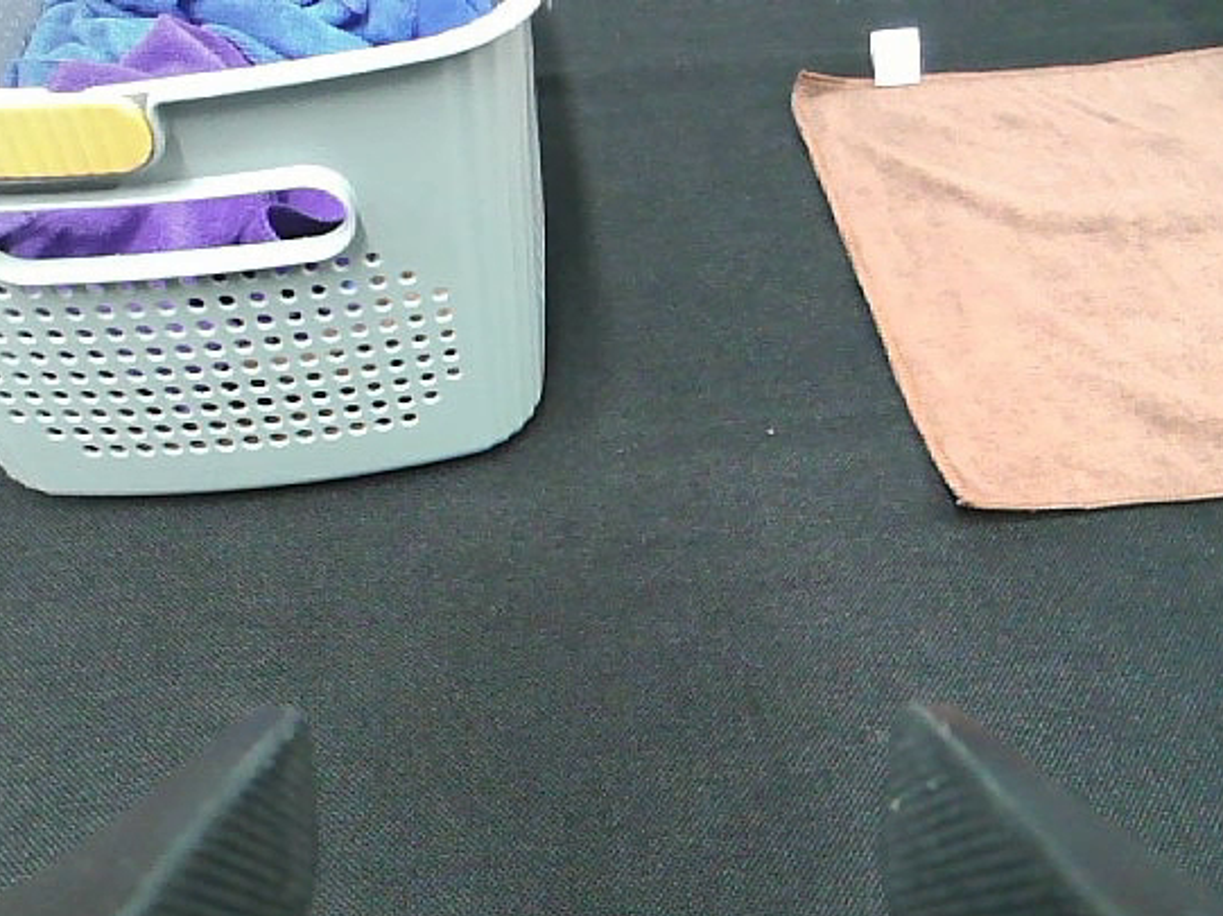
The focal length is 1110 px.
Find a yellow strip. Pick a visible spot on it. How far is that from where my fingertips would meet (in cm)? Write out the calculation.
Where the fingertips would meet: at (596, 786), depth ≈ 12.1 cm
Yellow strip: at (12, 139), depth ≈ 32.1 cm
Ahead = object depth - fingertip depth = 32.1 - 12.1 = 20.0 cm
Right of the fingertips ≈ -16.7 cm
Down from the fingertips ≈ -13.3 cm
Distance = sqrt(ahead^2 + right^2 + down^2) = sqrt(20.0^2 + (-16.7)^2 + (-13.3)^2) = 29.3 cm
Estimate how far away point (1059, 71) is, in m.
0.66
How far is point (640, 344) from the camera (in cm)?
52.1
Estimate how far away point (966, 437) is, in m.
0.48
